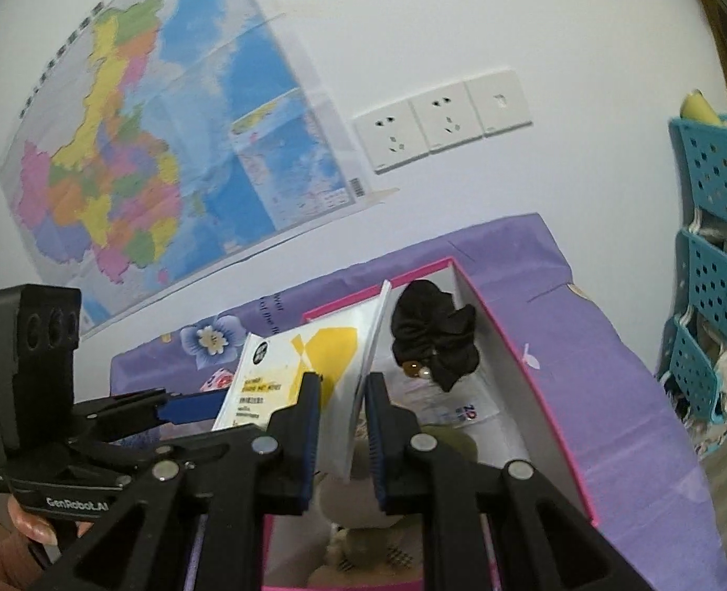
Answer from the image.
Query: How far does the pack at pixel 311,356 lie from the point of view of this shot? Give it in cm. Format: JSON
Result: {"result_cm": 14.6}
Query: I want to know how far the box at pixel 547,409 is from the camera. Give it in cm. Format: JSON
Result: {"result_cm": 14.6}
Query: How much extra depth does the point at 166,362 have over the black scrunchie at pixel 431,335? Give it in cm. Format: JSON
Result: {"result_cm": 29.9}
